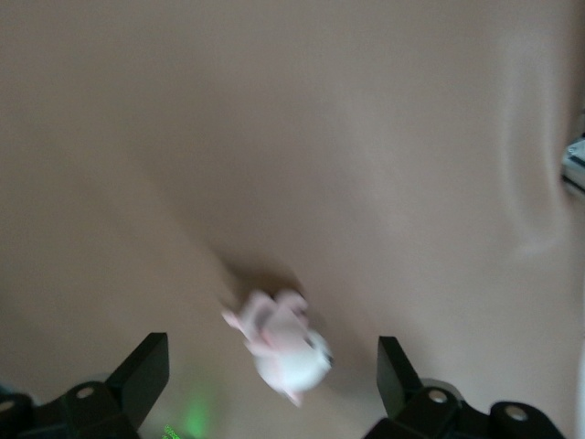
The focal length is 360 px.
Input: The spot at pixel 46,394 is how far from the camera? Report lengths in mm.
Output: Approx. 804 mm
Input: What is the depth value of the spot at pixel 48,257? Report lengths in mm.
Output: Approx. 576 mm
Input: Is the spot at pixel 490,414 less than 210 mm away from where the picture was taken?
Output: Yes
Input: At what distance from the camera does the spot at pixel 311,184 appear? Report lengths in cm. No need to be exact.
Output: Approx. 51 cm
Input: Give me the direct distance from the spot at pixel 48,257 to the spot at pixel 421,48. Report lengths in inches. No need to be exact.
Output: Approx. 25 in
